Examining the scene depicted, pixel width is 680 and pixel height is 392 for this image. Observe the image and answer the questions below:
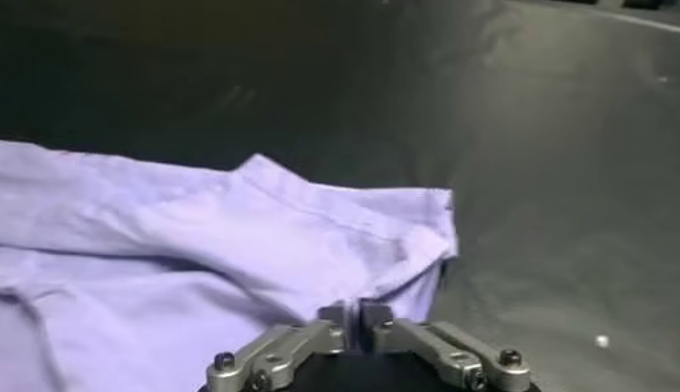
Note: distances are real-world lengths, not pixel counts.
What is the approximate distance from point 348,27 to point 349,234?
28.5cm

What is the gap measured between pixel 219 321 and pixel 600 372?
207 millimetres

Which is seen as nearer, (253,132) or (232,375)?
(232,375)

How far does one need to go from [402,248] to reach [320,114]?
161 mm

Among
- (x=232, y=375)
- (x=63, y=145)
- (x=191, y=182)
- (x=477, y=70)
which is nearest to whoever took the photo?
(x=232, y=375)

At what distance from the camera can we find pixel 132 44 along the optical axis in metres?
0.465

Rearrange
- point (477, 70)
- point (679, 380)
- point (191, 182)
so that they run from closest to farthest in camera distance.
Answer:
1. point (679, 380)
2. point (191, 182)
3. point (477, 70)

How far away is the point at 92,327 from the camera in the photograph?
24.1 centimetres

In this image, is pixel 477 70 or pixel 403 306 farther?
pixel 477 70

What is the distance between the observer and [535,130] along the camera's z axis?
350mm

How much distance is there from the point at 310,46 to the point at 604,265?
0.328 meters

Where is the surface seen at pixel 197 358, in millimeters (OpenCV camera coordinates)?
(-80, 91, 238)

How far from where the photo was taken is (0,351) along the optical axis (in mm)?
240

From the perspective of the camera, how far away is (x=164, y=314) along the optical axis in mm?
247

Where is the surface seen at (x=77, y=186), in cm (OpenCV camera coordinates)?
(-18.4, -0.6, 29.8)

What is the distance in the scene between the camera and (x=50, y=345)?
0.774 ft

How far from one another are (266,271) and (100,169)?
157 millimetres

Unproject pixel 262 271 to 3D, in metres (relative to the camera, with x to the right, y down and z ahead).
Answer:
(-0.045, 0.044, 0.251)

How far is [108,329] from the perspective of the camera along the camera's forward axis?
242 mm

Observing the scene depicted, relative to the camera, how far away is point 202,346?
24.1cm

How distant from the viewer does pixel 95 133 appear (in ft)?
1.208

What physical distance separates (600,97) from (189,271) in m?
0.358

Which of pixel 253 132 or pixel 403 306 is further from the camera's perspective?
pixel 253 132
